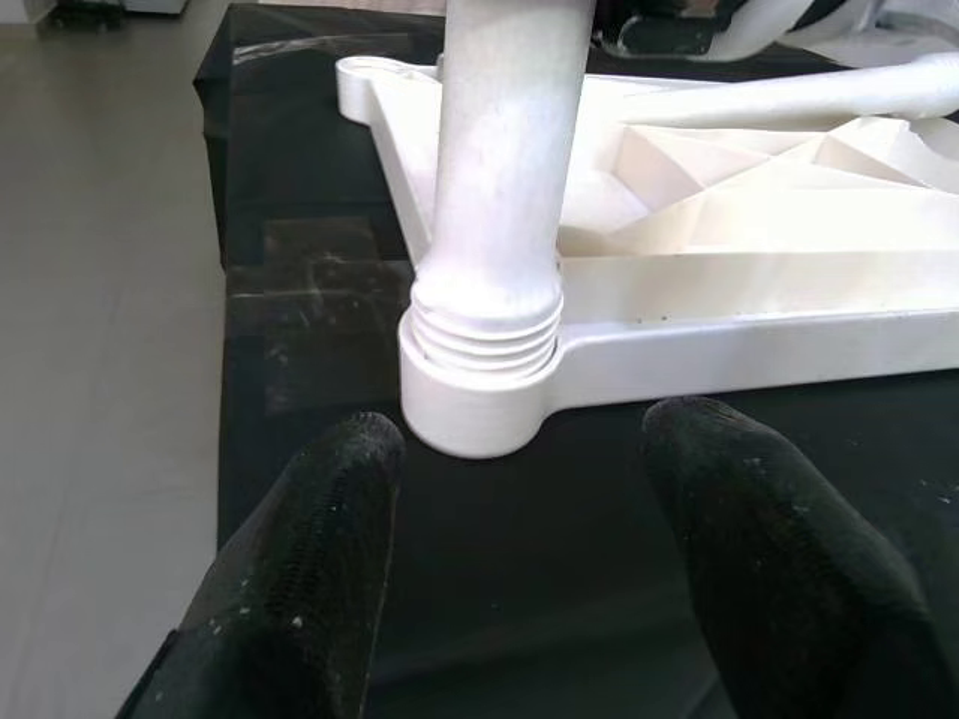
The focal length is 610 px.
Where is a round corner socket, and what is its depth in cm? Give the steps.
Location: (471, 415)
Opposite edges: (400, 374), (541, 421)
Apparent span = sqrt((541 - 400)^2 + (421 - 374)^2) = 149 px
Actual span: about 5.1 cm
Distance = focal length * actual span / apparent span = 610 * 5.1 / 149 = 20.9 cm
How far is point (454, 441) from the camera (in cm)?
20.6
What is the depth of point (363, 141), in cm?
41.5
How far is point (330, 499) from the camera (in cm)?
7.3
